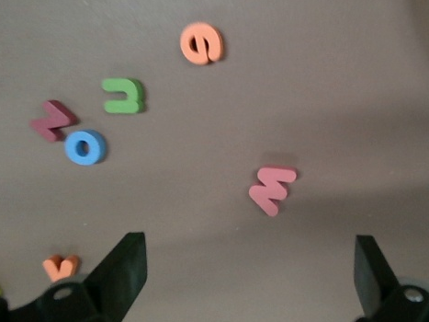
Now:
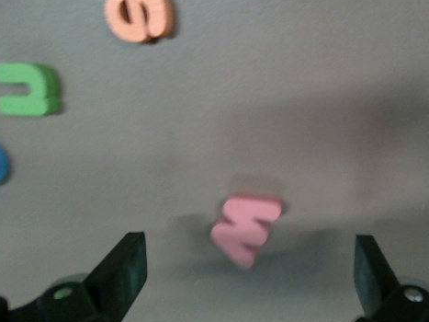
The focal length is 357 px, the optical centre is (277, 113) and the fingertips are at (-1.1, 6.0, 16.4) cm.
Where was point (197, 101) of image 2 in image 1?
[240, 103]
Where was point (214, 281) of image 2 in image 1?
[250, 226]
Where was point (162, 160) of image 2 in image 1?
[214, 143]
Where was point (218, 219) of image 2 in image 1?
[253, 182]
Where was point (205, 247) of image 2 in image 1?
[244, 201]
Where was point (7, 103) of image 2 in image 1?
[111, 105]
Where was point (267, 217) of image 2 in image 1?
[286, 180]
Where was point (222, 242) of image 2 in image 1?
[256, 198]
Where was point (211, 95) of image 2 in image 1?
[249, 99]
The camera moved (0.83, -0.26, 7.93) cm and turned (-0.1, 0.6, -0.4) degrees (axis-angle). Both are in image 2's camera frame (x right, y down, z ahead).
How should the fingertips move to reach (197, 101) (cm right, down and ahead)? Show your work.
Same point in image 1: (240, 103)
Lens distortion: small
With the camera's turn undone = (240, 103) rotated by (0.1, -0.6, 0.4) degrees = (236, 102)
Parallax in x = 236 − 197 = 39 px
Pixels from centre = 236 − 277 = -41 px
Depth = (focal length × move right − pixels from centre × move ahead) / parallax = (357 × 0.83 − (-41) × 7.93) / 39 = (296.31 − (-325.13)) / 39 = 621.44 / 39 = 15.9 cm
Right of the camera = (x − centre x) × depth / focal length = (197 − 277) × 15.9 / 357 = -3.6 cm
Down from the camera = (y − centre y) × depth / focal length = (101 − 113) × 15.9 / 357 = -0.5 cm
From the fingertips = (right, down, depth) − fingertips = (-3.6, -0.5, 15.9) − (-1.1, 6.0, 16.4) = (-2.5, -6.5, -0.5) cm
Is that point where the fingertips would close? no
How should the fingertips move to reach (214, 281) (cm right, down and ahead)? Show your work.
Same point in image 1: (250, 226)
Lens distortion: small
With the camera's turn undone = (250, 226) rotated by (0.1, -0.6, 0.4) degrees = (245, 225)
Parallax in y = 225 − 281 = -56 px
Pixels from centre = 225 − 113 = 112 px
Depth = (focal length × move down − pixels from centre × move ahead) / parallax = (357 × (-0.26) − 112 × 7.93) / (-56) = (-92.82 − 888.16) / (-56) = -980.98 / (-56) = 17.5 cm
Right of the camera = (x − centre x) × depth / focal length = (214 − 277) × 17.5 / 357 = -3.1 cm
Down from the camera = (y − centre y) × depth / focal length = (281 − 113) × 17.5 / 357 = 8.2 cm
From the fingertips = (right, down, depth) − fingertips = (-3.1, 8.2, 17.5) − (-1.1, 6.0, 16.4) = (-2.0, 2.2, 1.1) cm
Is that point where the fingertips would close? no
